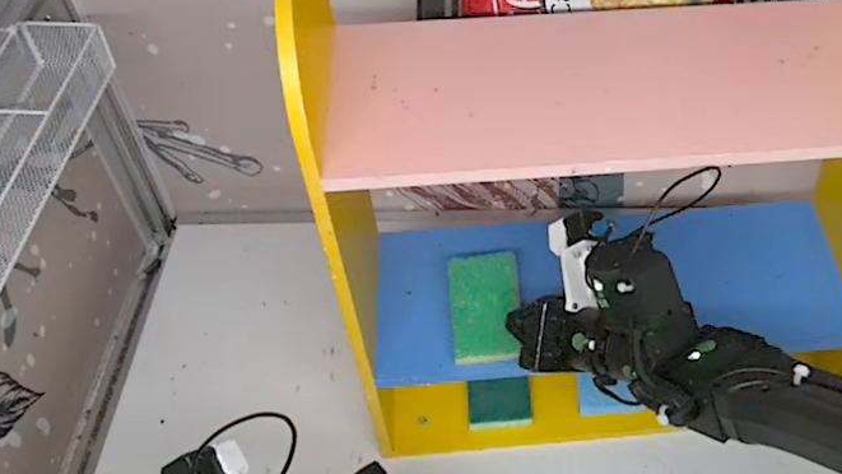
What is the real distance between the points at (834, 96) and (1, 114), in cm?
76.8
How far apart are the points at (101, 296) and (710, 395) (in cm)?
84.8
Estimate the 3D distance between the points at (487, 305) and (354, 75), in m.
0.27
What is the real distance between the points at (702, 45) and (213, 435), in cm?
51.0
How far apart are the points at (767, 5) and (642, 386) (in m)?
0.38
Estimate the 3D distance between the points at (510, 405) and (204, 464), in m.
0.43
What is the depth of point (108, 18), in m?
1.04
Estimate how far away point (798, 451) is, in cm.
63.4
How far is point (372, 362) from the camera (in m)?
0.88
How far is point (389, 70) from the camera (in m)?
0.78
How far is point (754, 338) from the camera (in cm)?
70.9
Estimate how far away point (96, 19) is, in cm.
104.6
